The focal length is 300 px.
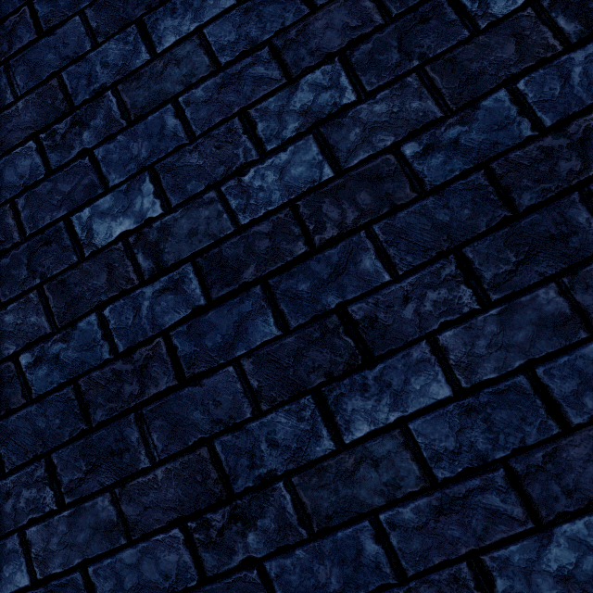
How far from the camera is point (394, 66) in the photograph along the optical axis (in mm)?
949

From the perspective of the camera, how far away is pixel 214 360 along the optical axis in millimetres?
957

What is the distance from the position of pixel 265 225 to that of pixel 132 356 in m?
0.63

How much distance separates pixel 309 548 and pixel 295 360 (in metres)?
0.54

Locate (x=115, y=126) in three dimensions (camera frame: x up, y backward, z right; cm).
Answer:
(63, -110, -67)

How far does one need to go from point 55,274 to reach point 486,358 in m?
1.46

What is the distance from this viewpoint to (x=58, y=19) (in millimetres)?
1185

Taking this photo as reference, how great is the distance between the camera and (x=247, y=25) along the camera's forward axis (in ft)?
3.43

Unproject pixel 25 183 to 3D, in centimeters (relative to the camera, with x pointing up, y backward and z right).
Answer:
(43, -114, -104)

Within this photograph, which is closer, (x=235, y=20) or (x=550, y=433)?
(x=550, y=433)

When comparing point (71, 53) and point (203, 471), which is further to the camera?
point (71, 53)

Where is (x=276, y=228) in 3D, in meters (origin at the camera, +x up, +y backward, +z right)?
(0.22, -0.96, -0.06)

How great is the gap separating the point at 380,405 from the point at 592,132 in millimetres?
983

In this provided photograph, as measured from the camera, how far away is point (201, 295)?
984 millimetres

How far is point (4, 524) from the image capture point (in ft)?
3.36

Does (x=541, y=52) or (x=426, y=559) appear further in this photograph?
(x=541, y=52)

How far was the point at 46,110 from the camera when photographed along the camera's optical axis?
3.79 ft

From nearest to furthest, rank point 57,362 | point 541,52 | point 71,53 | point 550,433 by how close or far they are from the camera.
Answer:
point 550,433
point 541,52
point 57,362
point 71,53

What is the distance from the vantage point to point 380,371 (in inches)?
34.4

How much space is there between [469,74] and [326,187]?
0.55 m

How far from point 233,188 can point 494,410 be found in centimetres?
103

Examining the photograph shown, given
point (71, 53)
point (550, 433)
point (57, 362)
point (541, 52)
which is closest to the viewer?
point (550, 433)

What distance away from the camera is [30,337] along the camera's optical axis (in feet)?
3.52
